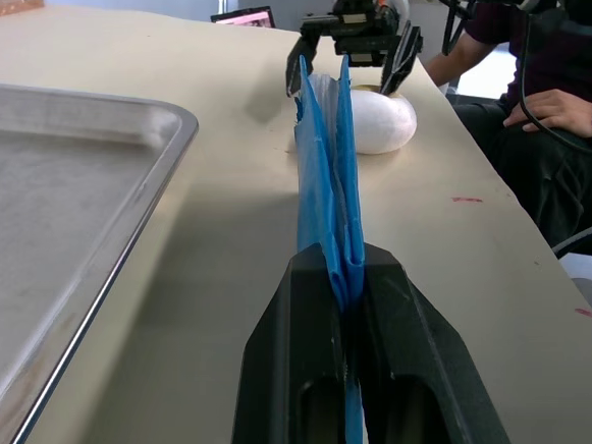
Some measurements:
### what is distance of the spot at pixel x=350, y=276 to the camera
Depth: 0.072 meters.

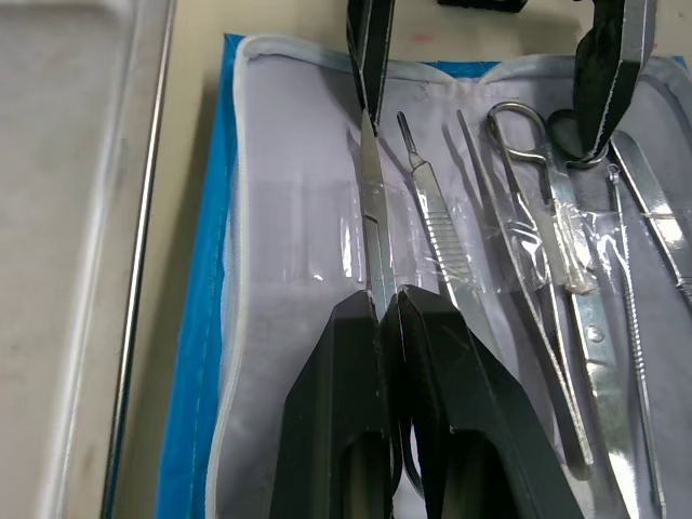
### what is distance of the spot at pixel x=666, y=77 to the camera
Depth: 0.161 meters.

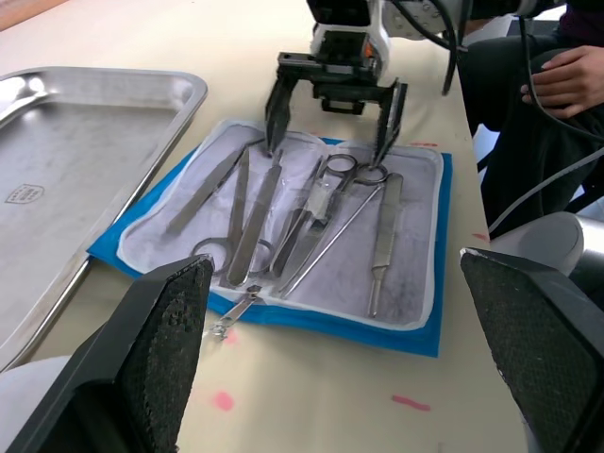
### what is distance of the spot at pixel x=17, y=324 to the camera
Depth: 0.187 meters.

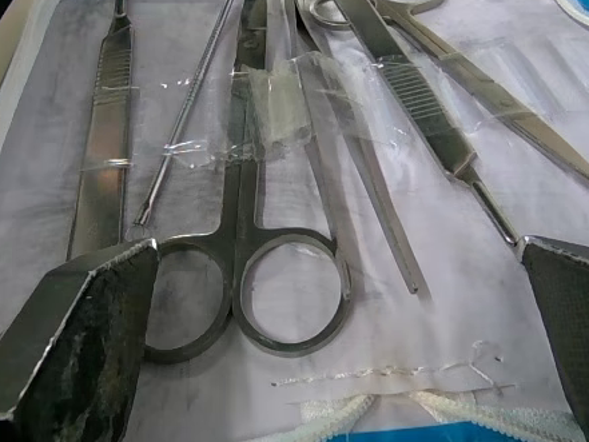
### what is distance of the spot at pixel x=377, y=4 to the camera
Depth: 0.164 meters.

